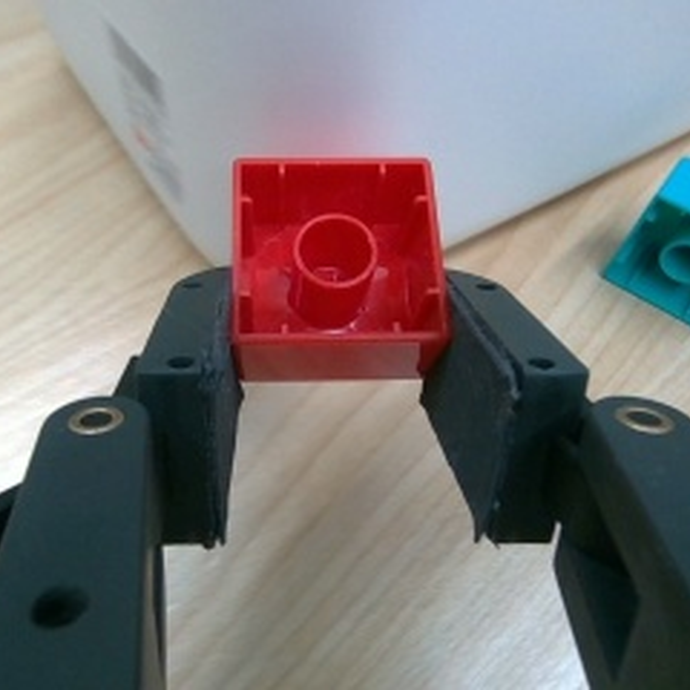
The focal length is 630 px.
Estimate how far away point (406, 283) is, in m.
0.12
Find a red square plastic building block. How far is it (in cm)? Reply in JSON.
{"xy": [340, 306], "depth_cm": 10.4}
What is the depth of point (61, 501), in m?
0.06
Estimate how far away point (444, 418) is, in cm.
10.4
